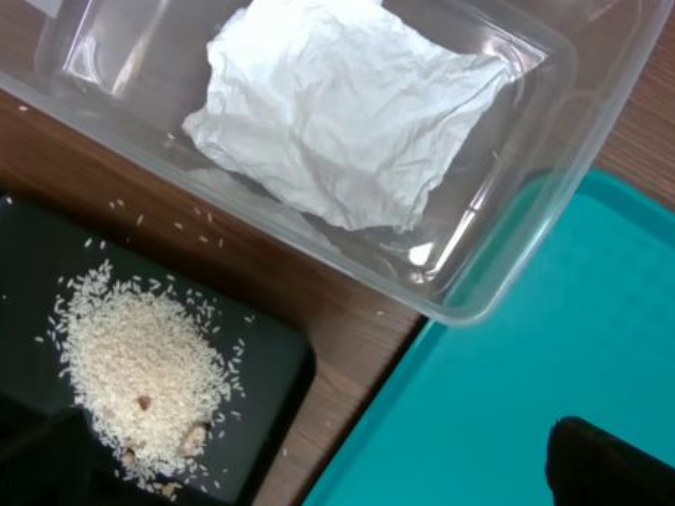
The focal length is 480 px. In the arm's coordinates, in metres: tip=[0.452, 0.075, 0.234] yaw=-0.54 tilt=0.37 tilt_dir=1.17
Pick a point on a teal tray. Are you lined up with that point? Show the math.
Teal tray: pixel (633, 339)
Where the gripper would land: (340, 284)
Error right in the picture ≈ 0.197 m
Error up in the picture ≈ -0.033 m
Picture right, in the arm's axes = (cos(yaw), sin(yaw)) = (cos(-0.54), sin(-0.54)) = (0.858, -0.514)
Picture up, in the arm's axes = (-sin(yaw), cos(yaw)) = (0.514, 0.858)
Move = error right × picture right + error up × picture up = 0.197 × (0.858, -0.514) + (-0.033) × (0.514, 0.858) = (0.152, -0.130) m
New position = tip + move = (0.452, 0.075) + (0.152, -0.130) = (0.604, -0.055) m
Length of the move = √(0.152² + (-0.130)²) = 0.200 m
Lined up (within 0.02 m)? 0.200 ≥ 0.02, so no
